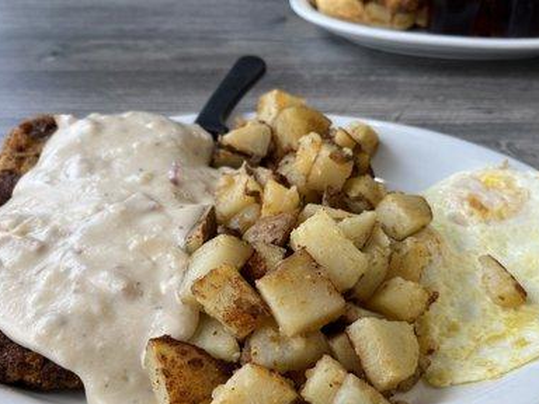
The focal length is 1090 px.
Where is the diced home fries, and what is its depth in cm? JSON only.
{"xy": [299, 281], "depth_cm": 43.9}
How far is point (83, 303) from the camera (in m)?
0.45
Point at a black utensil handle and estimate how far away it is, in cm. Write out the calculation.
Location: (230, 94)
Edge pixels: (205, 129), (257, 56)
Size in pixels = sqrt((257 - 205)**2 + (129 - 56)**2) = 90 px
True size ~ 5.4 cm
Distance = focal length * true size / size in pixels = 1090 * 5.4 / 90 = 65.4 cm
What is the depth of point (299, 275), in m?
0.44
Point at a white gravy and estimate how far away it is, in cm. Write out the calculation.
Location: (96, 250)
Edge pixels: (56, 362), (143, 112)
Size in pixels = sqrt((143 - 56)**2 + (362 - 112)**2) = 265 px
True size ~ 11.5 cm
Distance = focal length * true size / size in pixels = 1090 * 11.5 / 265 = 47.3 cm
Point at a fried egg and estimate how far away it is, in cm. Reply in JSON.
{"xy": [535, 254], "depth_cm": 49.4}
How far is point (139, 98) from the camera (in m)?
0.79
